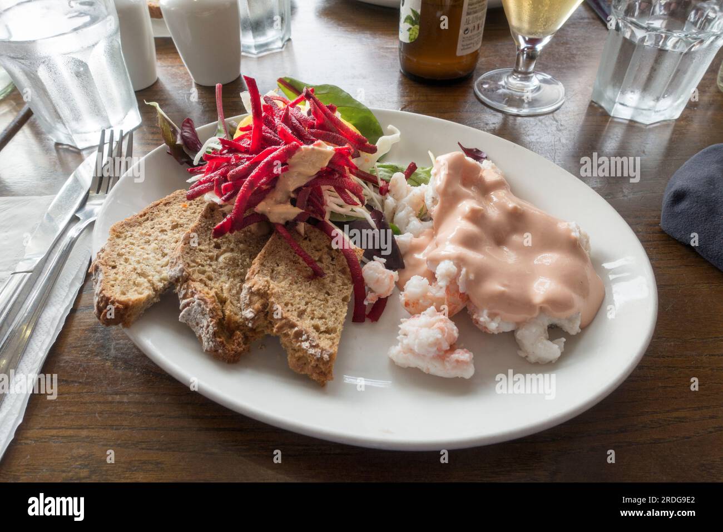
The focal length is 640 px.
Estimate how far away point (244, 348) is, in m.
0.314
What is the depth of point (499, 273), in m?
0.331
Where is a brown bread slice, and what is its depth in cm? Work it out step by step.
Pixel: (216, 283)
Edges: (213, 203), (219, 358)
Apparent span = sqrt((219 - 213)**2 + (358 - 203)**2) = 155 px
Actual span ~ 8.1 cm
Distance = focal length * actual span / apparent span = 640 * 8.1 / 155 = 33.4 cm
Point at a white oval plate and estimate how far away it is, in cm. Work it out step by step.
Pixel: (366, 344)
Edges: (132, 339), (653, 313)
Apparent span = sqrt((653 - 132)**2 + (339 - 313)**2) = 522 px
Actual span ~ 25.7 cm
Distance = focal length * actual span / apparent span = 640 * 25.7 / 522 = 31.5 cm
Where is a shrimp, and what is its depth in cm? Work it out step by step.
Pixel: (431, 346)
Edges: (399, 328), (474, 370)
Apparent span = sqrt((474 - 399)**2 + (370 - 328)**2) = 86 px
Actual span ~ 4.2 cm
Distance = focal length * actual span / apparent span = 640 * 4.2 / 86 = 31.3 cm
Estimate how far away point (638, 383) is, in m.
0.324
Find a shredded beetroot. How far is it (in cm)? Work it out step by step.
Pixel: (271, 158)
Edges: (217, 87), (384, 304)
Apparent span = sqrt((384 - 217)**2 + (304 - 87)**2) = 274 px
Actual span ~ 15.8 cm
Distance = focal length * actual span / apparent span = 640 * 15.8 / 274 = 36.9 cm
